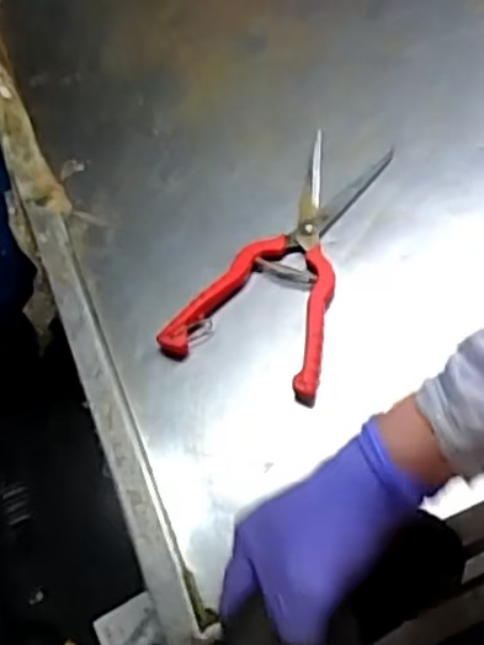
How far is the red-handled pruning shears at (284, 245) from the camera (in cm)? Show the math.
Edge pixels: (390, 149), (307, 405)
Physical size across the view ≈ 19.5 cm
Size in the image = √((390 - 307)² + (405 - 149)²) = 269 px
Focal length ≈ 810 px
Depth = focal length · physical size / size in the image = 810 · 19.5 / 269 = 58.7 cm
